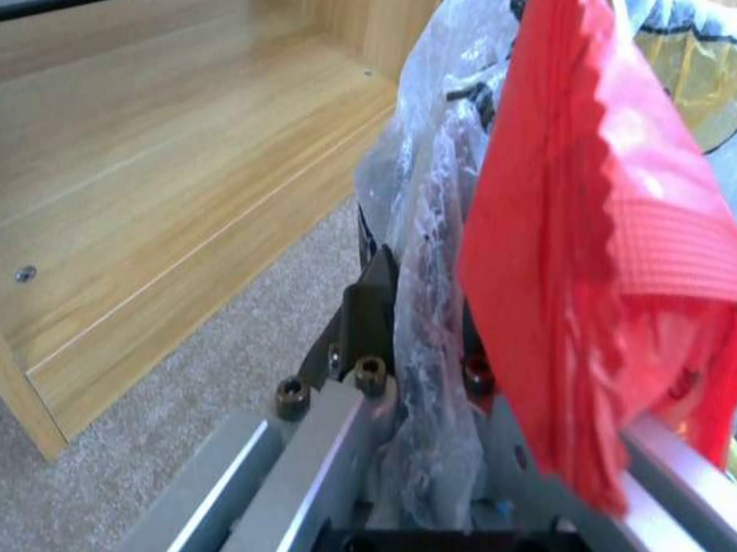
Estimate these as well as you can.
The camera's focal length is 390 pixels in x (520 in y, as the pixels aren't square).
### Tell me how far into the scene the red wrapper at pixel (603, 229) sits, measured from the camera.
2.7 inches.

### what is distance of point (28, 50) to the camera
18.3 inches.

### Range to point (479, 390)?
3.9 inches.

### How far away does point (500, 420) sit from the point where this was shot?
3.7 inches.

